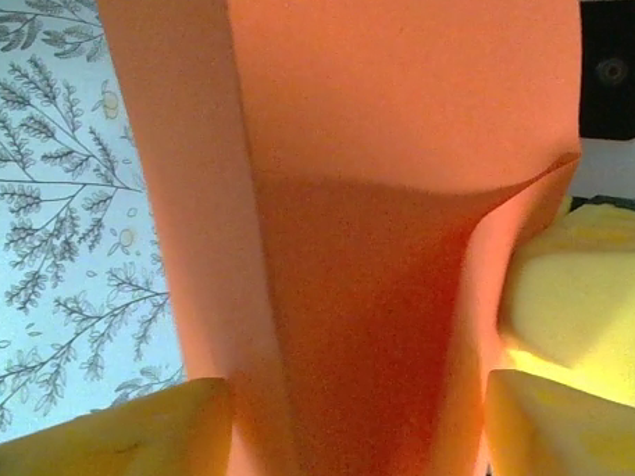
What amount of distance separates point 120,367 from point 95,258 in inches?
2.25

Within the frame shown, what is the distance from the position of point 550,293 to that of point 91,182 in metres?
0.226

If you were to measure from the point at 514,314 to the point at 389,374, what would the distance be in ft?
0.085

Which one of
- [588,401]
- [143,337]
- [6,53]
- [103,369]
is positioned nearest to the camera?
[588,401]

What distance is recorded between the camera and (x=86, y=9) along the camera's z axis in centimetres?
25.6

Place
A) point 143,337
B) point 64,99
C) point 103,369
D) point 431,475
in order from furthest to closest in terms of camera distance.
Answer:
point 143,337 > point 103,369 > point 64,99 > point 431,475

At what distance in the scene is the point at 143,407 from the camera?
8.2 centimetres

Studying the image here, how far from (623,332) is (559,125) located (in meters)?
0.045

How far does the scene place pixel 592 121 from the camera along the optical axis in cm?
15.7

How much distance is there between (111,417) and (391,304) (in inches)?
1.73

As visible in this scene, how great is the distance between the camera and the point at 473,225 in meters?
0.095

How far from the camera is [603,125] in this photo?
155 millimetres

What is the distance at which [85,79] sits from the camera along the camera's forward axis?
25.7cm

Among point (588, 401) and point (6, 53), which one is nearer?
point (588, 401)

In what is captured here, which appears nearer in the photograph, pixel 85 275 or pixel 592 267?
pixel 592 267

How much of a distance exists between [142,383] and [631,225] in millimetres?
254

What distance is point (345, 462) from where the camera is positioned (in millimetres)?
87

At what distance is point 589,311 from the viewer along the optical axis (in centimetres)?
9.4

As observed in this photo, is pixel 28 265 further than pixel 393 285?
Yes

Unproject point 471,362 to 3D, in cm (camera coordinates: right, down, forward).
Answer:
(2.8, 2.2, 9.7)

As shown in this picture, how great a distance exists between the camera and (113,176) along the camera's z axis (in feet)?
0.898

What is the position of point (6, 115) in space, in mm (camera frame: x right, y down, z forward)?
(-125, -49, 220)

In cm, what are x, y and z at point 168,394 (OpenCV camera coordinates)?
(-2.3, 2.4, 8.6)
